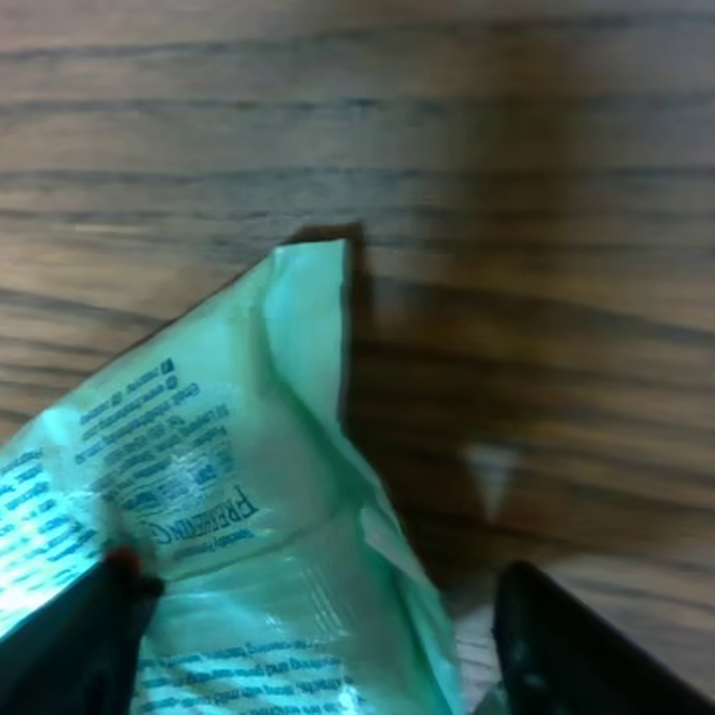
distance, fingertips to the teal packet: 3 centimeters
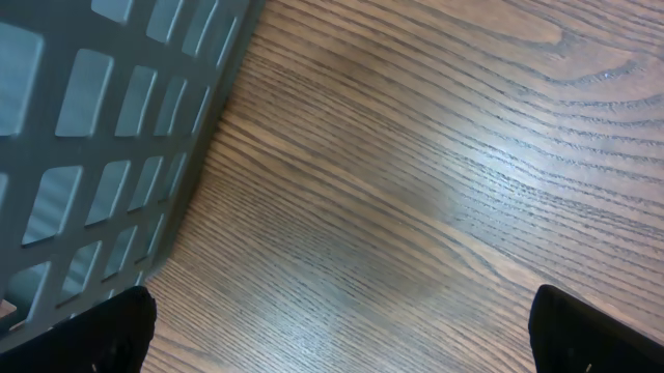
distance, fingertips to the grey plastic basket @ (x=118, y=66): 10 centimeters
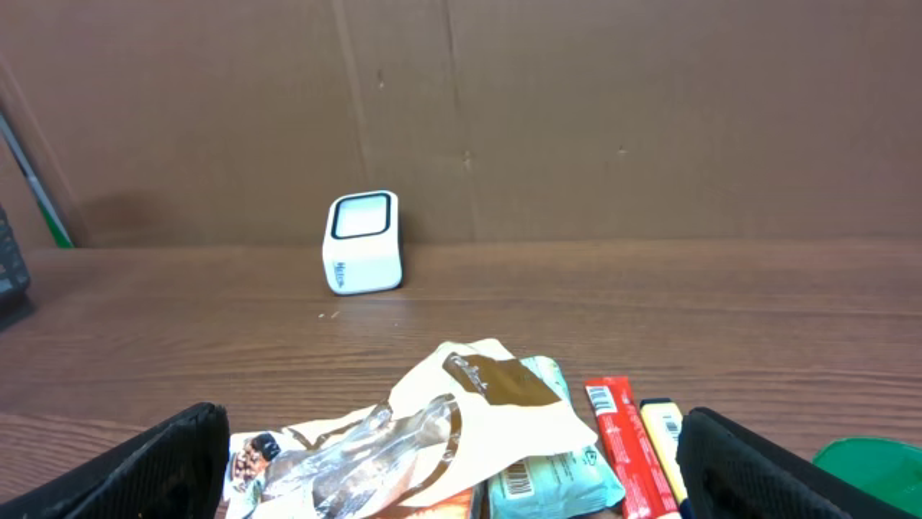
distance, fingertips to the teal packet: 20 centimeters
